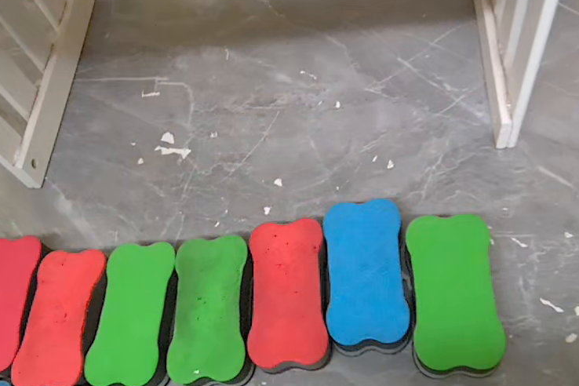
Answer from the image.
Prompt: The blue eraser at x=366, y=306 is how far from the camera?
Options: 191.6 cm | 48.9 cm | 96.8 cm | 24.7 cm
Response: 24.7 cm

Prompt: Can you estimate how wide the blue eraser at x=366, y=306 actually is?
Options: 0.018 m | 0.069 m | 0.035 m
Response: 0.035 m

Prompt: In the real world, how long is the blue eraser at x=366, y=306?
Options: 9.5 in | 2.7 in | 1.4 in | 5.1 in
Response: 2.7 in

